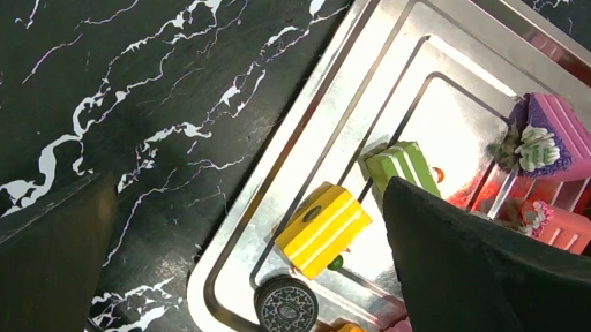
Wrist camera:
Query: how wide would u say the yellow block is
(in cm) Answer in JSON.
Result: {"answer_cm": 4.1}
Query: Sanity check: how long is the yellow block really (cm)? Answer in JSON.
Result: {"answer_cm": 6.3}
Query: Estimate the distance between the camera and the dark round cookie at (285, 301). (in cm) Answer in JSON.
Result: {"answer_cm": 33.1}
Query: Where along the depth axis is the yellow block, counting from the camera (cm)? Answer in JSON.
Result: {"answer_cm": 32.0}
